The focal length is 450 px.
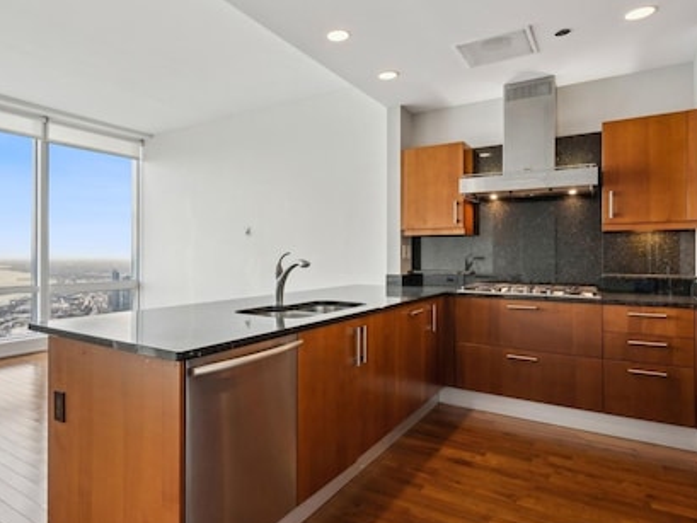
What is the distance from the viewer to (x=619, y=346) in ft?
10.4

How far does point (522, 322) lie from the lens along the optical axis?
340 cm

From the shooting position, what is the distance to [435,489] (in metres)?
2.39

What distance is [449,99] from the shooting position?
4.08 metres

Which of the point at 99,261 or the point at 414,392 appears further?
the point at 99,261

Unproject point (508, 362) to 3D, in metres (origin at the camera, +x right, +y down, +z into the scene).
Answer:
(1.12, 0.72, 3.46)

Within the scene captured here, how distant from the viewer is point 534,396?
339 centimetres

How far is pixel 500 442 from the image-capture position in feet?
10.1

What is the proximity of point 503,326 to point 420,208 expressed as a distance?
1.20 metres

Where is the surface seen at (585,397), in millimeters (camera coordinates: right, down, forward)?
(1527, 898, 3258)

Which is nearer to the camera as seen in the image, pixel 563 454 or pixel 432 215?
pixel 563 454

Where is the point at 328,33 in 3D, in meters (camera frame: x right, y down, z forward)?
(-0.14, -1.37, 2.68)

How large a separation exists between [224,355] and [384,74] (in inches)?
105

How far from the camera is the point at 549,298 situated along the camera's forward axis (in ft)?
10.9

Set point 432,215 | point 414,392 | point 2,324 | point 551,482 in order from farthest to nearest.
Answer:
point 2,324 > point 432,215 > point 414,392 > point 551,482

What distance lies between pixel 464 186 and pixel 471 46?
106cm

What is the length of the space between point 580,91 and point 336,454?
337 cm

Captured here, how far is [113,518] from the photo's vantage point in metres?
1.44

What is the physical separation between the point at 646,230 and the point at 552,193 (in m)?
0.66

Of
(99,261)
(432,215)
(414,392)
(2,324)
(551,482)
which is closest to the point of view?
(551,482)

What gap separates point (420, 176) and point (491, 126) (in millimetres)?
753

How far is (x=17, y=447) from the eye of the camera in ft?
8.34

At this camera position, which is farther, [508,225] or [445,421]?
[508,225]
